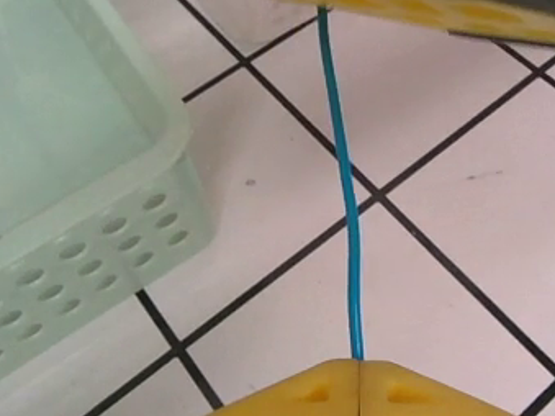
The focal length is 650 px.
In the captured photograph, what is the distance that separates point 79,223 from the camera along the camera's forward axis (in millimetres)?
190

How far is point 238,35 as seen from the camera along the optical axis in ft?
1.00

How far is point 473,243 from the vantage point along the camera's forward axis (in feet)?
0.83

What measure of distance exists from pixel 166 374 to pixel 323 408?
0.18m

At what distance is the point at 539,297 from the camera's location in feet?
0.78

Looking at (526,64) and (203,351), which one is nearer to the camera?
(203,351)

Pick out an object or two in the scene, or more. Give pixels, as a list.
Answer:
- blue cable [342,171]

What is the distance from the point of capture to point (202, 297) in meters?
0.26

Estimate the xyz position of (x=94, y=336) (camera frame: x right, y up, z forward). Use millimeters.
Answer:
(-69, -49, 261)

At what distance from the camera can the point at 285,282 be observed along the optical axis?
259 mm

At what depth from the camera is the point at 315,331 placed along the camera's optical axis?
0.25 meters

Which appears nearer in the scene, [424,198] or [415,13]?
[415,13]

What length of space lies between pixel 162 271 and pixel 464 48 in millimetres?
172

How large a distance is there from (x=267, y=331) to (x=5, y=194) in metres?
0.14

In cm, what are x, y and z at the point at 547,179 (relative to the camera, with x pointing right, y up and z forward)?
(11.3, 1.2, 26.1)

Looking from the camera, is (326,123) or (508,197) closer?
(508,197)

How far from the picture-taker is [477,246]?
25.3 cm

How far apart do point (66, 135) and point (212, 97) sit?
68 millimetres
